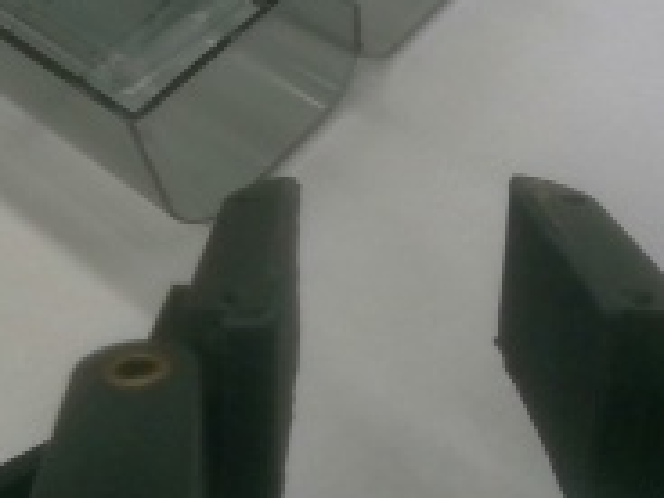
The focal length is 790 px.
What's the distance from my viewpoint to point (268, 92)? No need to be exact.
0.16 metres
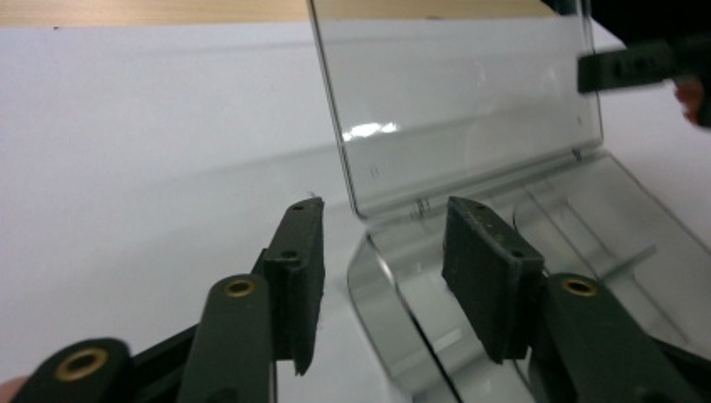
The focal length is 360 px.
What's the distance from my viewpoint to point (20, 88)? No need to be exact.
0.19 metres
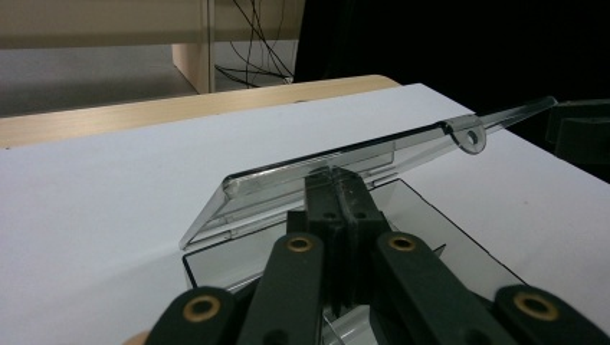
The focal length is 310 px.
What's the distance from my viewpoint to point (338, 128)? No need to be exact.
0.41 metres
